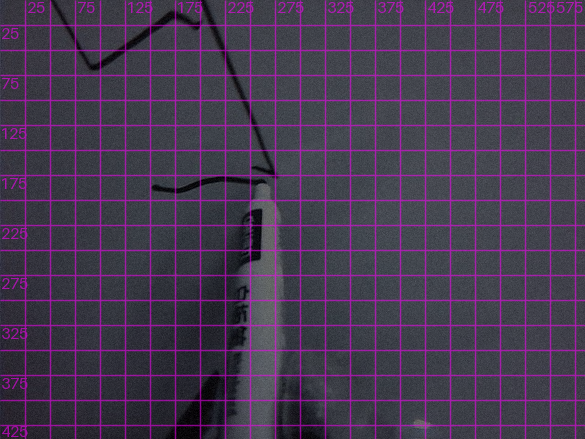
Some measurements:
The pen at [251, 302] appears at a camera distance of 10.9 cm.
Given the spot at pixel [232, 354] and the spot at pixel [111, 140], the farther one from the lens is the spot at pixel [111, 140].
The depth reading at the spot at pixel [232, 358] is 9.6 cm.
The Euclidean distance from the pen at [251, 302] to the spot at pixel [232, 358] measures 1.7 cm.
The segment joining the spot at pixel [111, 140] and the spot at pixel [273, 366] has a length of 12.3 cm.
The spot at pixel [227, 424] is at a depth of 8.1 cm.
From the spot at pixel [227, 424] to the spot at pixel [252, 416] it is 0.5 cm.
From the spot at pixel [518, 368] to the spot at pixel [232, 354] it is 15.5 cm.
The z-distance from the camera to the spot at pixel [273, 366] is 9.4 cm.
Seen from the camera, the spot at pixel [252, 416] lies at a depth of 8.2 cm.
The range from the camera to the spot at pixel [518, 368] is 19.2 cm.
